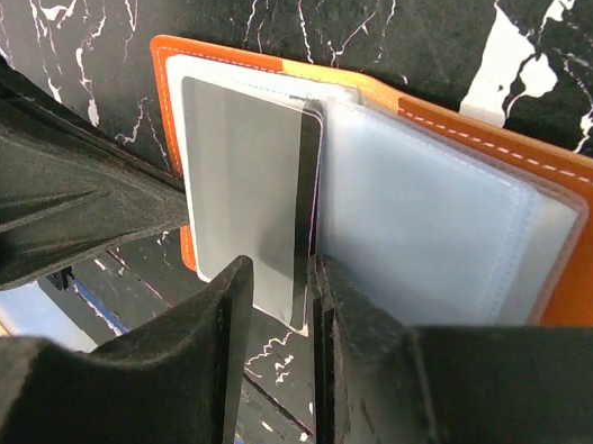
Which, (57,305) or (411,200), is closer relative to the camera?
(411,200)

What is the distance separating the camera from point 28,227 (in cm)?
15.7

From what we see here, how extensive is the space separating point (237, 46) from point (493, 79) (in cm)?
8.0

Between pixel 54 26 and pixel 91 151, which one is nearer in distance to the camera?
pixel 91 151

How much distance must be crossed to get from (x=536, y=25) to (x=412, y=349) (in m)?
0.09

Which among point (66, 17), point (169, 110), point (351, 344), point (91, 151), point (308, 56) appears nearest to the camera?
point (351, 344)

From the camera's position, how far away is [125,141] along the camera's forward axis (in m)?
0.21

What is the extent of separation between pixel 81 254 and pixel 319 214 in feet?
0.30

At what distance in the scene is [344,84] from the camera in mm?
121

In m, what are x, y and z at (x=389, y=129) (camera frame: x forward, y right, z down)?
(0.107, 0.023, -0.023)

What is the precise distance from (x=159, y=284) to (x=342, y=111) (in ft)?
0.56

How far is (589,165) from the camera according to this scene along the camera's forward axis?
0.303 ft

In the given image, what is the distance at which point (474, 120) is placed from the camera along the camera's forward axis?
0.337 ft

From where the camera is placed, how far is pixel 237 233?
16.5 cm

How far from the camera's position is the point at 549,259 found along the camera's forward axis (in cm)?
9.3

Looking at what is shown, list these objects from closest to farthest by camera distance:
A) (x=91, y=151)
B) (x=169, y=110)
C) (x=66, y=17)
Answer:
(x=91, y=151) → (x=169, y=110) → (x=66, y=17)

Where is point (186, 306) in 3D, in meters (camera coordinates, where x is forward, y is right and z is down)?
(0.098, -0.024, 0.019)

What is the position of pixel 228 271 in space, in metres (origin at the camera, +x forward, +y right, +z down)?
(0.126, -0.019, 0.014)

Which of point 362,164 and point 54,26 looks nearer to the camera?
point 362,164

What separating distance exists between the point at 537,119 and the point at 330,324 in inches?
2.56

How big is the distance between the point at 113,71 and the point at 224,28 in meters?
0.07

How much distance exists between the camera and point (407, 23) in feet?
0.35

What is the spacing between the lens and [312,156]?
0.413 feet
